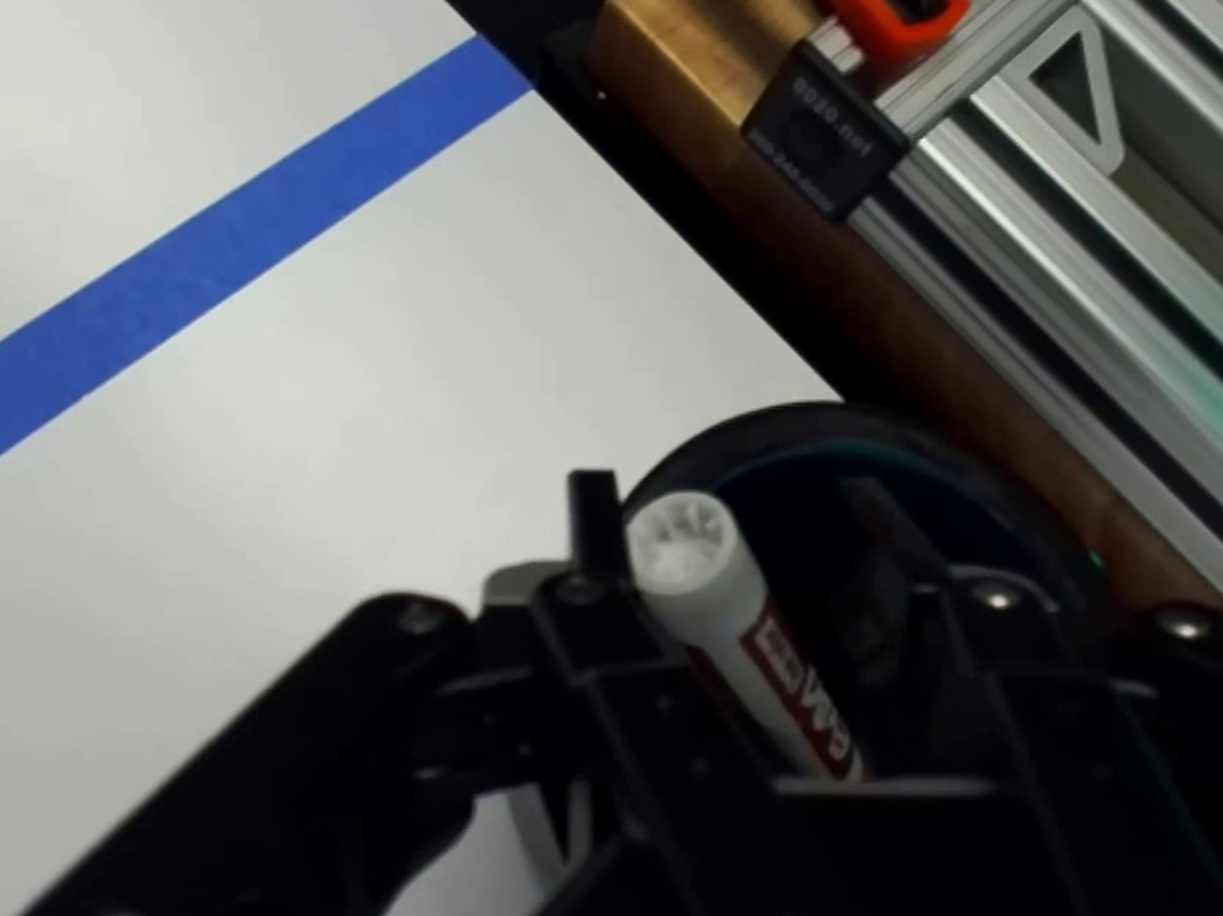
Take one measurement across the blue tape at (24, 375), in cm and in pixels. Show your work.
Physical size ~ 2.3 cm
Edges: (0, 341), (53, 418)
Apparent size = sqrt((53 - 0)**2 + (418 - 341)**2) = 93 px
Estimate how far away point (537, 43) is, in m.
0.328
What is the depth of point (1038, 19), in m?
0.281
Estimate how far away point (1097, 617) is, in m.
0.190
